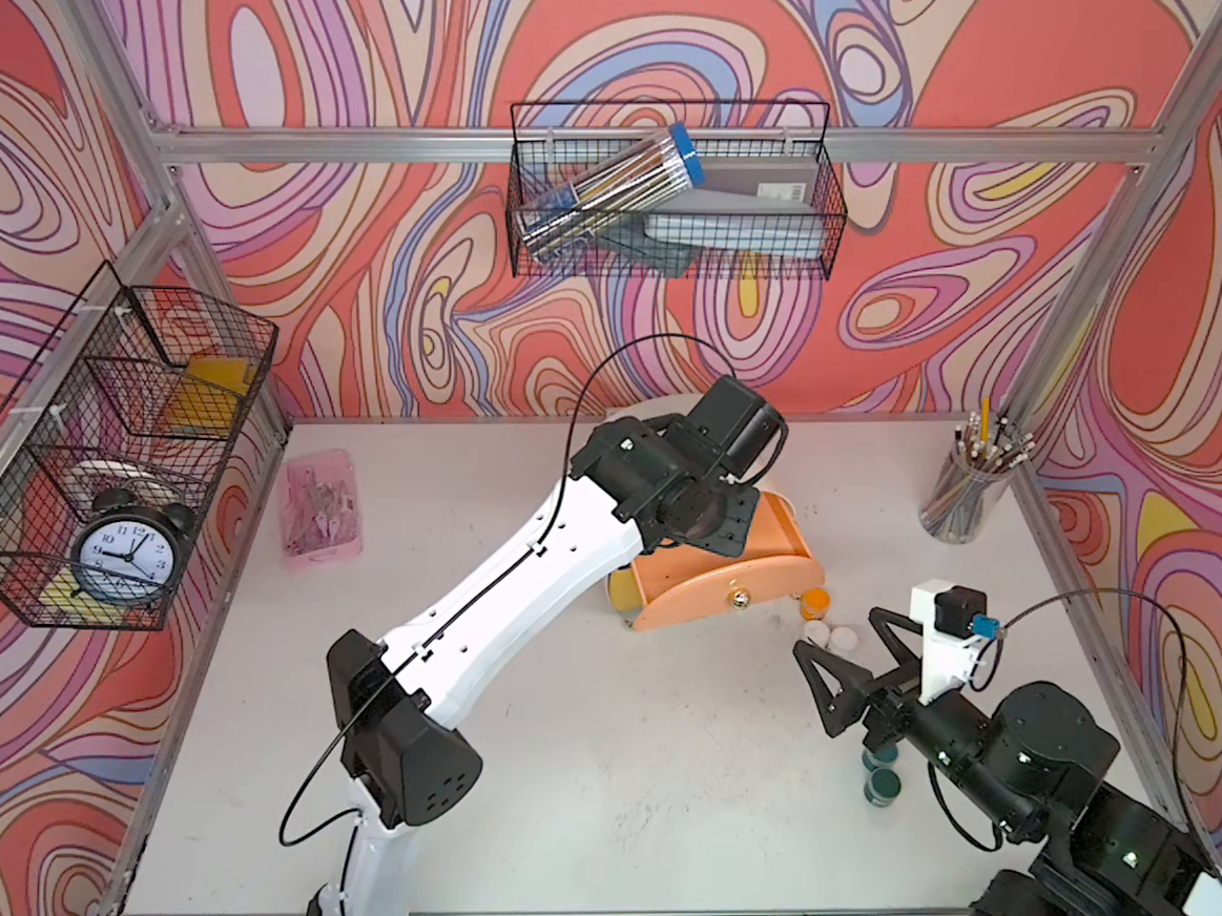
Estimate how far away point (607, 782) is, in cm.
87.0
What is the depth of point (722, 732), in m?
0.914
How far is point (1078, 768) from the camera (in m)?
0.488
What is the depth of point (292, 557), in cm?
105.3
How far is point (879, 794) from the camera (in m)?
0.833
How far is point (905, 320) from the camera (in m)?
1.134
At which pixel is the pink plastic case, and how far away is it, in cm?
(318, 513), 109.1 cm
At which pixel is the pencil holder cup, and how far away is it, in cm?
(986, 450), 96.9 cm
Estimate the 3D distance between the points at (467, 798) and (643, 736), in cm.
39.8
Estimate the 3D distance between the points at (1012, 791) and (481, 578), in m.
0.395
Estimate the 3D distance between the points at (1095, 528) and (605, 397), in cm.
73.0
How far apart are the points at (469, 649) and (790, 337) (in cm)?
83.6
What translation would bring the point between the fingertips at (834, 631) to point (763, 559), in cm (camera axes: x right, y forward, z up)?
-5.2, 6.2, 6.0
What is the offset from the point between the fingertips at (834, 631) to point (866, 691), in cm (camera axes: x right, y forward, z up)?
-0.5, -10.2, -2.8
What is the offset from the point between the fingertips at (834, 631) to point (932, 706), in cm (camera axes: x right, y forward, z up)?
5.0, -9.1, -4.2
